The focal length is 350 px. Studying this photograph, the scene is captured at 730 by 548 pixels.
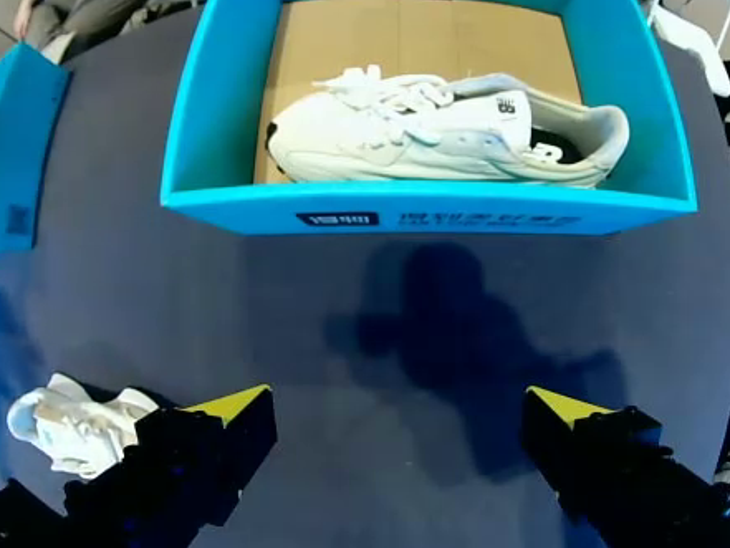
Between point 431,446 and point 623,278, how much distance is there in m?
0.269

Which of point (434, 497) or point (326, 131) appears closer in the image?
point (326, 131)

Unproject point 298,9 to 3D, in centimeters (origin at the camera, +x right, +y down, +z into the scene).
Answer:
(-8.8, -31.5, 32.5)

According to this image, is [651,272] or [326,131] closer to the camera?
[326,131]

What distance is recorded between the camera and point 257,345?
32.5 cm

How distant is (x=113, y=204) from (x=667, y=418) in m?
0.745

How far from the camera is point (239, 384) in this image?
1.067 ft

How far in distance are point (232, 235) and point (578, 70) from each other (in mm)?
427

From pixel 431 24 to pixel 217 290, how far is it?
0.370 m

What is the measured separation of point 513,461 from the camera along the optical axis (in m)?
0.304

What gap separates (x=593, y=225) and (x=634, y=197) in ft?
0.275

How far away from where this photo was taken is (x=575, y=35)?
285mm

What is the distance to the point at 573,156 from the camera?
0.261m

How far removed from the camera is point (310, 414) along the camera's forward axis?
320mm

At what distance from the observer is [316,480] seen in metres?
0.318

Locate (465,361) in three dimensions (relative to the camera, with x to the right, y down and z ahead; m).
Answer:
(0.094, 0.083, 0.311)

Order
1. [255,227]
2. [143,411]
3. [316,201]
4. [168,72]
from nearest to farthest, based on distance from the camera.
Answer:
[316,201], [255,227], [143,411], [168,72]

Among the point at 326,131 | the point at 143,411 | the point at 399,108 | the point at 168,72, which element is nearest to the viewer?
the point at 399,108

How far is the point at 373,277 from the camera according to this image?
1.045 feet

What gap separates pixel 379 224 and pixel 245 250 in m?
0.142

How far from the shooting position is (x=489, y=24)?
311mm

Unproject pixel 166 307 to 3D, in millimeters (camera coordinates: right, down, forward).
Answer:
(-216, 36, 333)
